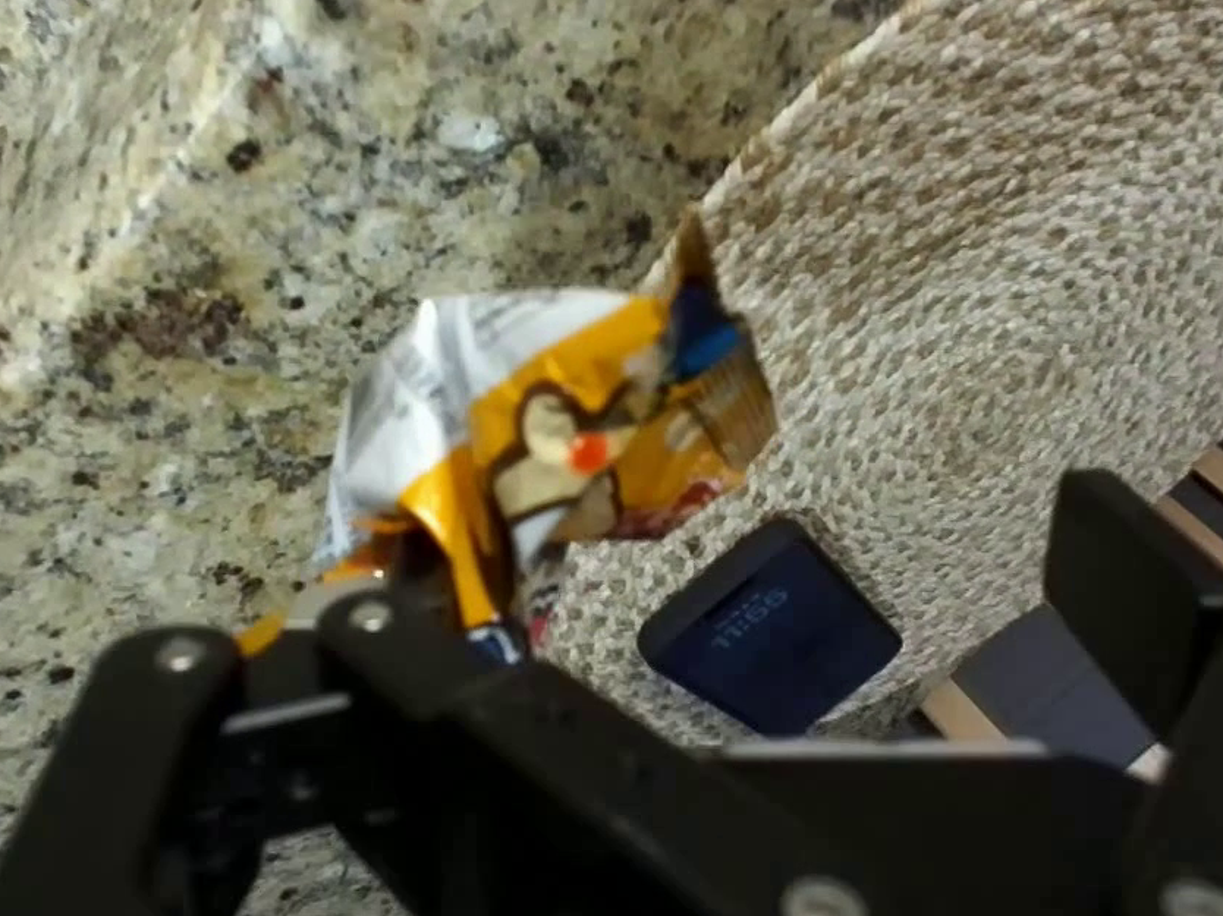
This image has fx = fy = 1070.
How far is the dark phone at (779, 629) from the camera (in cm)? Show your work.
Real size ≈ 7.4 cm
Edge pixels: (700, 700), (844, 573)
Size in pixels = √((844 − 700)² + (700 − 573)²) = 192 px
Distance from the camera = focal length × real size ÷ size in pixels = 1070 × 7.4 ÷ 192 = 41.2 cm
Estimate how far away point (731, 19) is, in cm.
24.5
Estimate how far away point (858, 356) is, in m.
0.342
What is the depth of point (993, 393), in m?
0.394
